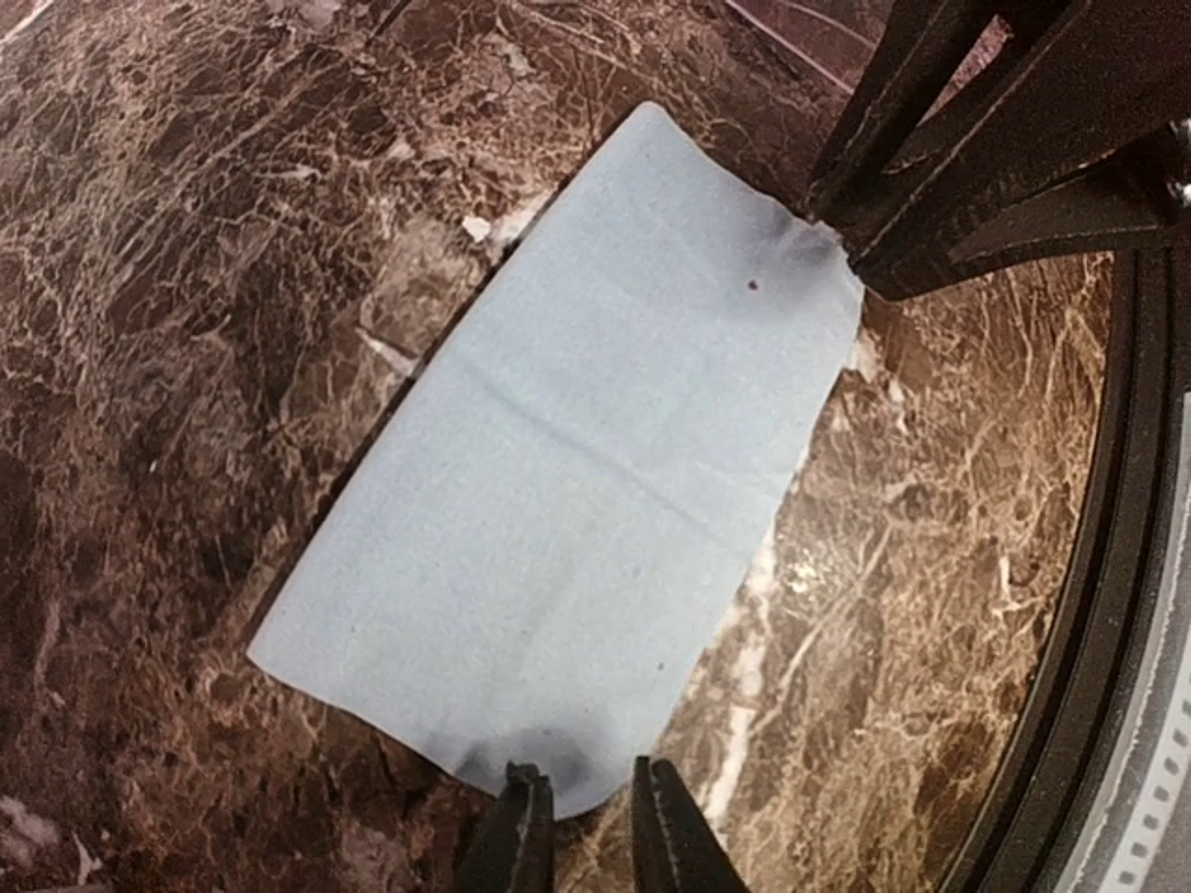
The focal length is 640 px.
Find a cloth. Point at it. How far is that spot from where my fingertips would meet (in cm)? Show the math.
Where the fingertips would meet: at (595, 786), depth ≈ 9.2 cm
Cloth: at (577, 466), depth ≈ 11.5 cm
Ahead = object depth − fingertip depth = 11.5 − 9.2 = 2.3 cm
Right of the fingertips ≈ -0.3 cm
Down from the fingertips ≈ -5.1 cm
Straight-line distance = √(ahead² + right² + down²) = √(2.3² + (-0.3)² + (-5.1)²) = 5.6 cm
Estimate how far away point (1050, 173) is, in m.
0.070
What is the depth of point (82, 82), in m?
0.105
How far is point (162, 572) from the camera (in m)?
0.097
